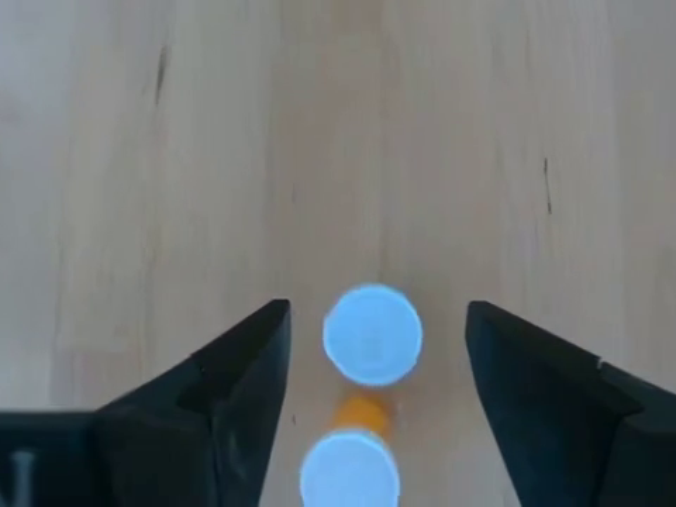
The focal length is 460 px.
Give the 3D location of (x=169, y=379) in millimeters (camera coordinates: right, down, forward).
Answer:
(-26, 19, 69)

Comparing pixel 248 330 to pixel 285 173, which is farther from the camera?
pixel 285 173

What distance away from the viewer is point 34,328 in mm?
194

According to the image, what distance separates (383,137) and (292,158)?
0.039 m

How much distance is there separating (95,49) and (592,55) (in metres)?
0.217

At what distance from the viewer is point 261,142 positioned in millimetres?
191

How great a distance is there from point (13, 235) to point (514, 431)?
0.218 meters

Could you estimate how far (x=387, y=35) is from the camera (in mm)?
189

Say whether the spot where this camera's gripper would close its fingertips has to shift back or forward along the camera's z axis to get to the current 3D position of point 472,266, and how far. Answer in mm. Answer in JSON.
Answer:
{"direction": "forward", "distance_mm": 66}

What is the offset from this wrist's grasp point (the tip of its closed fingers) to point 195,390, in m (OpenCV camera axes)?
(-0.031, 0.003, -0.044)

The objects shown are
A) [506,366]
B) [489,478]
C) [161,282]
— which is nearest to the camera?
[506,366]

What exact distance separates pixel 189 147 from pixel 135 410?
15.6cm

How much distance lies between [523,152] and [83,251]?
0.622 feet

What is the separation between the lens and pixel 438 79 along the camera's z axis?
18.5 centimetres

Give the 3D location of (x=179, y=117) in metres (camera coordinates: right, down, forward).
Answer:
(-0.070, -0.060, 0.197)

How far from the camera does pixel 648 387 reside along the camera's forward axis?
0.065 metres

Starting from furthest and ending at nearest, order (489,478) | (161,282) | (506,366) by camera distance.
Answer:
1. (161,282)
2. (489,478)
3. (506,366)

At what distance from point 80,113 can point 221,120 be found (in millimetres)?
68

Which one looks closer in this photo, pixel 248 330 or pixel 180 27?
pixel 248 330

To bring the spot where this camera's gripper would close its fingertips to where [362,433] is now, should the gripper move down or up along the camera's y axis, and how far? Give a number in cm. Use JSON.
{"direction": "down", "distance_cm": 3.0}

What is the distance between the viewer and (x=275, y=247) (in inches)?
7.30

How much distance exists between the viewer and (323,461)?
11.6 cm

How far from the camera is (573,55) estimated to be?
7.06 inches

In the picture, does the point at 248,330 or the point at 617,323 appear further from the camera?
the point at 617,323

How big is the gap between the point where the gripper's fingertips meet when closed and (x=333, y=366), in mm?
74

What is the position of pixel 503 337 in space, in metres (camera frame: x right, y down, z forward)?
(0.031, 0.016, 0.085)

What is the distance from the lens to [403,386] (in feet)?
0.570
